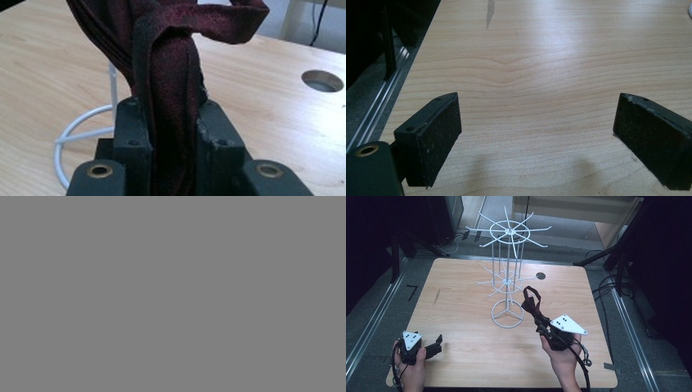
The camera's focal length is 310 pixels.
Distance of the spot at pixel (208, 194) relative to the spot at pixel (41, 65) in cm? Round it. around 41 cm
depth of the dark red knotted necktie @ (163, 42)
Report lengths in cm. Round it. around 10 cm
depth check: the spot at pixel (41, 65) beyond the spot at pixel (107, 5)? yes
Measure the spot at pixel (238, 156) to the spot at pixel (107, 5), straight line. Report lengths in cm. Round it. around 7 cm
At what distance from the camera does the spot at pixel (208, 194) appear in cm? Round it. around 8 cm
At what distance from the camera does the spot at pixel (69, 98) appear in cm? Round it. around 37 cm
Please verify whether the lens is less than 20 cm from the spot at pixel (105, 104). no
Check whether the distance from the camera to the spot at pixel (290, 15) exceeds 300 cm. no
